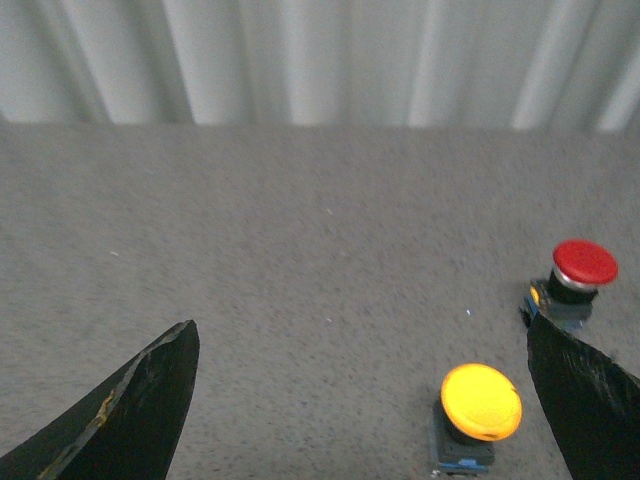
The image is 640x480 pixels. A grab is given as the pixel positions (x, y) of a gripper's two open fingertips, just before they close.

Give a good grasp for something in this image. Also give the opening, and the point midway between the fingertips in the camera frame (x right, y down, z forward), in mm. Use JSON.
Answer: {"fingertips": [[525, 269], [614, 312]], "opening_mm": 60, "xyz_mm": [176, 31, 281]}

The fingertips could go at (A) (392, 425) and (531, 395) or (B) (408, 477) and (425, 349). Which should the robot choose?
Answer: A

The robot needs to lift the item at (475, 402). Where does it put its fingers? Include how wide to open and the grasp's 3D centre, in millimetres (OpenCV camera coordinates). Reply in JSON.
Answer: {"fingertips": [[419, 390], [524, 458]], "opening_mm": 61, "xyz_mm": [82, 97, 219]}

